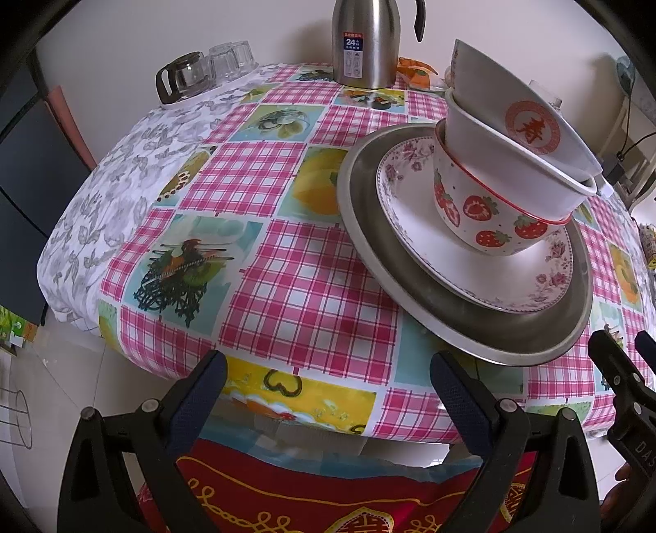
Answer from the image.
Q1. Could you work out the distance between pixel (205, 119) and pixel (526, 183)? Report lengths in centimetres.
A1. roughly 47.1 centimetres

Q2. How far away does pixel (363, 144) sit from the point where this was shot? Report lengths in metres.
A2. Depth: 0.180 metres.

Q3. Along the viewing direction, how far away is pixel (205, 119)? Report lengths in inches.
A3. That's 13.4 inches.

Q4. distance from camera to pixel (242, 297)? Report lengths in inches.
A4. I'd say 7.2 inches.

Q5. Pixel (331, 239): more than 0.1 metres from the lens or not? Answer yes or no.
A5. Yes

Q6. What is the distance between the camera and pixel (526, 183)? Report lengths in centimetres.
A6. It's roughly 8.8 centimetres from the lens.

